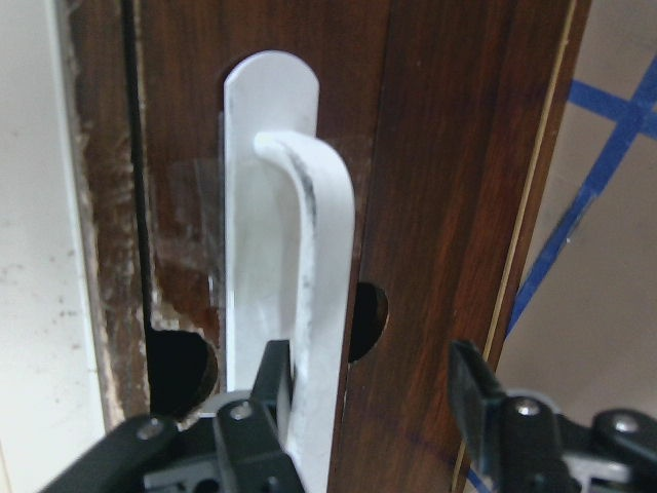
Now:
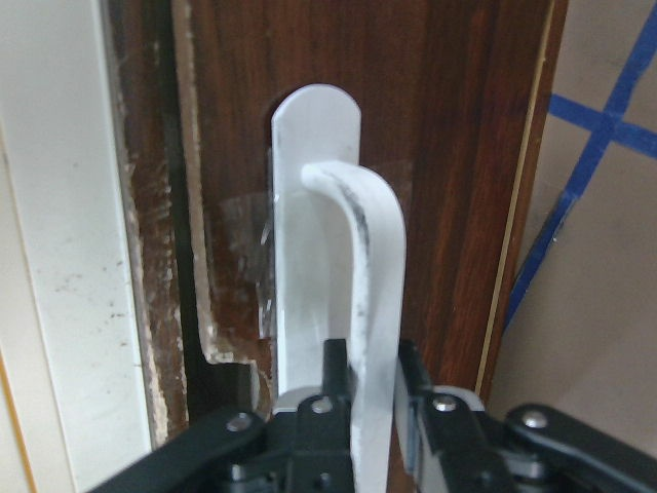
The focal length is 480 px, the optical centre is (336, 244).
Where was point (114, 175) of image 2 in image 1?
[63, 147]
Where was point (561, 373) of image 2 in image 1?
[566, 386]
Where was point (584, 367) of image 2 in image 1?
[593, 381]
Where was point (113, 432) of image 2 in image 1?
[64, 446]
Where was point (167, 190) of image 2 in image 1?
[129, 169]
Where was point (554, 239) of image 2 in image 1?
[568, 240]
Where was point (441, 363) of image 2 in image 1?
[439, 370]
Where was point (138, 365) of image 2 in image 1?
[93, 370]
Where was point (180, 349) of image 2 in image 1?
[142, 355]
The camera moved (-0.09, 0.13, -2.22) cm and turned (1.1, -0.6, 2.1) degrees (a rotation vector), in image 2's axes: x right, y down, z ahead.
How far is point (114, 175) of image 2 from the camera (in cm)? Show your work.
Match in image 1: (63, 147)
Lens distortion: small
With the camera's turn undone = (63, 147) rotated by (-1.1, 0.6, -2.1) degrees = (67, 167)
Shift in x = 67 - 114 = -47 px
Pixels from centre = 67 - 336 = -269 px
Depth = (focal length · move right - pixels from centre · move ahead) / shift = (480 · (-0.09) - (-269) · (-2.22)) / (-47) = (-43.2 - 597.18) / (-47) = -640.38 / (-47) = 13.6 cm
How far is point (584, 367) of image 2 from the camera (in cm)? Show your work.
Match in image 1: (593, 381)
Lens distortion: small
With the camera's turn undone = (593, 381) rotated by (-1.1, 0.6, -2.1) degrees = (606, 382)
Shift in x = 606 - 584 = 22 px
Pixels from centre = 606 - 336 = 270 px
Depth = (focal length · move right - pixels from centre · move ahead) / shift = (480 · (-0.09) - 270 · (-2.22)) / 22 = (-43.2 - (-599.4)) / 22 = 556.2 / 22 = 25.3 cm
